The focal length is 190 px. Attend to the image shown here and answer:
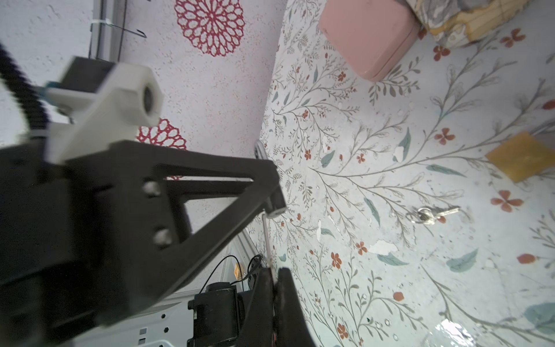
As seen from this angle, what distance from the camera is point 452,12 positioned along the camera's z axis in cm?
15.2

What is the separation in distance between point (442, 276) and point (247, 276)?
375 mm

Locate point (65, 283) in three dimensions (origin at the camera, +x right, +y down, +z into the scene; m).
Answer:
(-0.072, 0.037, 0.066)

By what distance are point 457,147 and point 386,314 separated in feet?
0.552

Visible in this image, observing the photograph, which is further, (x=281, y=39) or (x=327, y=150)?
(x=281, y=39)

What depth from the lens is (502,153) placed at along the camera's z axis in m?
0.138

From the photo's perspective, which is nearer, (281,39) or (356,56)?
(356,56)

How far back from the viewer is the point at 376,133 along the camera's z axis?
0.773ft

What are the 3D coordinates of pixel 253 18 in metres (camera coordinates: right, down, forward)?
(-0.061, -0.392, 0.538)

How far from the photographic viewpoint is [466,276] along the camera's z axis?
0.504 feet

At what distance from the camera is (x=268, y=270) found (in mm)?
89

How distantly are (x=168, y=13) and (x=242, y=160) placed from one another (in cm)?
53.3

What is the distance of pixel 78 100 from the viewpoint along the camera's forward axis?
11.1 cm

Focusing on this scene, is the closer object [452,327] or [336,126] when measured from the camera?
[452,327]

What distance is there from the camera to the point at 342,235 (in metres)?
0.261

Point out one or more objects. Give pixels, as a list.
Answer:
- thin silver key [267,240]

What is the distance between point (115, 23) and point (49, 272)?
515 mm

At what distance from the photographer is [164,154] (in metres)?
0.093
